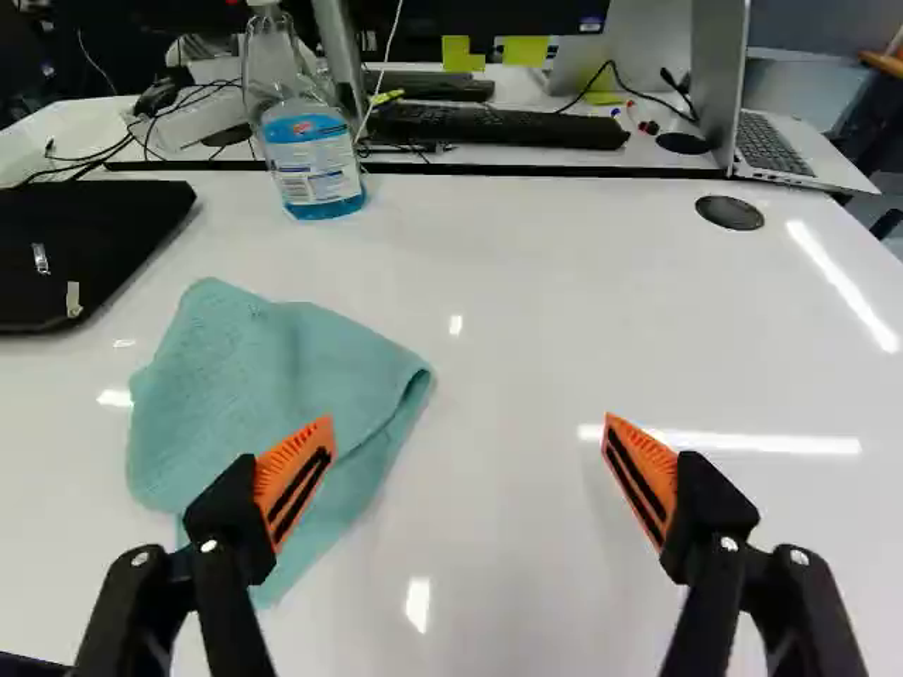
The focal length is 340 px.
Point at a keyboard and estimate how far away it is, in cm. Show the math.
Location: (405, 123)
Edge pixels: (370, 120), (627, 131)
Apparent size = sqrt((627 - 370)^2 + (131 - 120)^2) = 257 px
Physical size: about 43.5 cm
Distance = focal length * physical size / apparent size = 340 * 43.5 / 257 = 57.5 cm
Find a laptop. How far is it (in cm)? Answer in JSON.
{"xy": [756, 144], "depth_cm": 56.0}
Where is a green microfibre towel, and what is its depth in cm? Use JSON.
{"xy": [246, 367], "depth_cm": 25.2}
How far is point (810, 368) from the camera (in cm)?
30.4
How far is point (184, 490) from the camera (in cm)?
22.2
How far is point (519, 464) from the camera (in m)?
0.25
